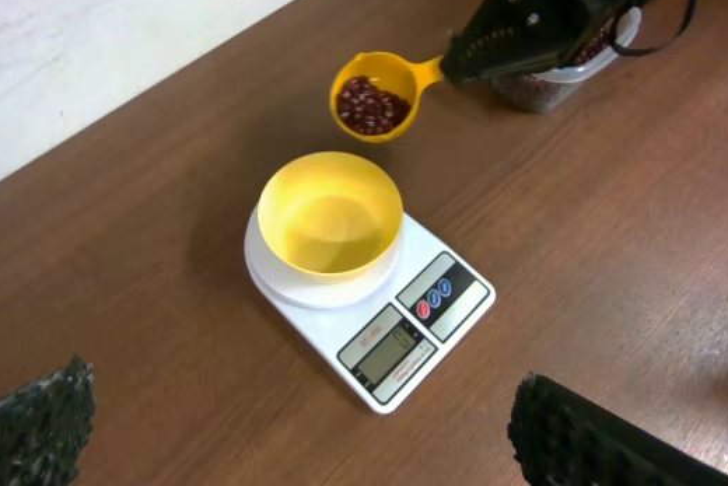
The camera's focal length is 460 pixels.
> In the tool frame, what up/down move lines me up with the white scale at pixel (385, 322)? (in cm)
Shift 16.7 centimeters down.
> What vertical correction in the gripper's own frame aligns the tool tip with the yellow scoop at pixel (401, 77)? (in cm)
Move the gripper 2.9 centimeters up.
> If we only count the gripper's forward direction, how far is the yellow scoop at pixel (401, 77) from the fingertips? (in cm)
27.7 centimeters in the pointing direction.
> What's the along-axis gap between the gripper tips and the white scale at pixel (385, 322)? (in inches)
9.7 inches in the pointing direction.
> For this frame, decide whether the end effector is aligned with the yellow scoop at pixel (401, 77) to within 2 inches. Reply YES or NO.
NO.
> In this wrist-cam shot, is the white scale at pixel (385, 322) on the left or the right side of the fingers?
Right, as far as I can tell.
